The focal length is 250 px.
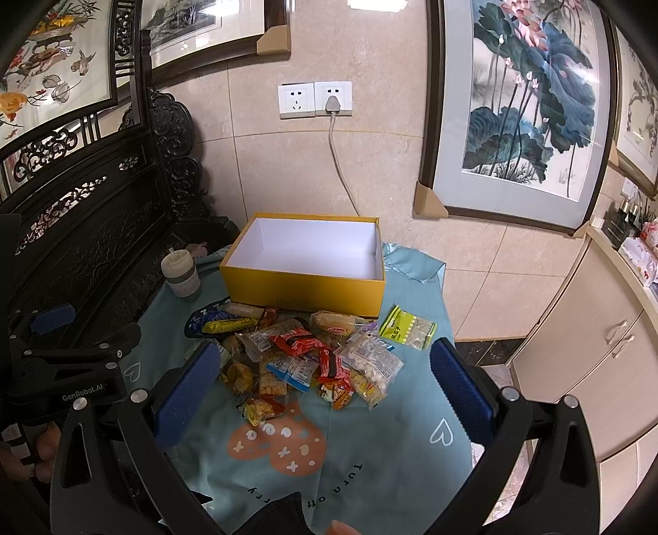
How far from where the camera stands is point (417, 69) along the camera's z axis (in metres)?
0.414

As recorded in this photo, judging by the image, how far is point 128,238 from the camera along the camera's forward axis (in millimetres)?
475

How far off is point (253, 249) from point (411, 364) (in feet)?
1.544

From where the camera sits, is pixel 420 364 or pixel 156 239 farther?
pixel 156 239

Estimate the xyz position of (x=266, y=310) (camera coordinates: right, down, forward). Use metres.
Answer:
(-0.119, 0.085, 0.501)

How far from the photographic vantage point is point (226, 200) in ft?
2.258

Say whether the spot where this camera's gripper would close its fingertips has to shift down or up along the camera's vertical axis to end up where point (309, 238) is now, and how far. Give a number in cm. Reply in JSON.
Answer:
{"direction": "up", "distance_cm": 11.9}

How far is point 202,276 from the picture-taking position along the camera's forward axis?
62.8cm

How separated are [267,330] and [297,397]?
12.7 cm

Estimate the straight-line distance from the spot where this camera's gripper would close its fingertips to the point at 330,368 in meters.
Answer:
0.267

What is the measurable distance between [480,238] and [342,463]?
70.4cm

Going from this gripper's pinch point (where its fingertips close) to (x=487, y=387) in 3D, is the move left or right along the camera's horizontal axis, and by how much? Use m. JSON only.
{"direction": "right", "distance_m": 0.057}

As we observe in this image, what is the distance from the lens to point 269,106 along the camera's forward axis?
0.511 m

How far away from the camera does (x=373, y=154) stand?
56.9cm

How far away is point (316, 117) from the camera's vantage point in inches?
20.54

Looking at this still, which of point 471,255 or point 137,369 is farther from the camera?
point 471,255

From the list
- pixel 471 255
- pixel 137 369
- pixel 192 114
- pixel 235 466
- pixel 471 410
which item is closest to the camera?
pixel 471 410

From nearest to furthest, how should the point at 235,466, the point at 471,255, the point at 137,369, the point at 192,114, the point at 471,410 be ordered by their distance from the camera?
the point at 471,410
the point at 235,466
the point at 137,369
the point at 192,114
the point at 471,255

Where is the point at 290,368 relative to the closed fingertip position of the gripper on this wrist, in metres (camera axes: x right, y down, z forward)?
(-0.054, 0.115, 0.234)

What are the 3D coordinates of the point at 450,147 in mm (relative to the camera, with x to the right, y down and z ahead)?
(295, -285, 492)

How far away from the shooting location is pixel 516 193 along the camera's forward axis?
20.91 inches

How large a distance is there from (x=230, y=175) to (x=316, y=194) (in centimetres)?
25.0

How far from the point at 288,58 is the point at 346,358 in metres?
0.643

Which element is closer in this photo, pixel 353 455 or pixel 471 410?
pixel 471 410

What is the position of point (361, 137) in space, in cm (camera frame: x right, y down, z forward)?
(8.6, -31.4, 54.5)

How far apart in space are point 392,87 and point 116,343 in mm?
640

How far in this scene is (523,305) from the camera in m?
0.833
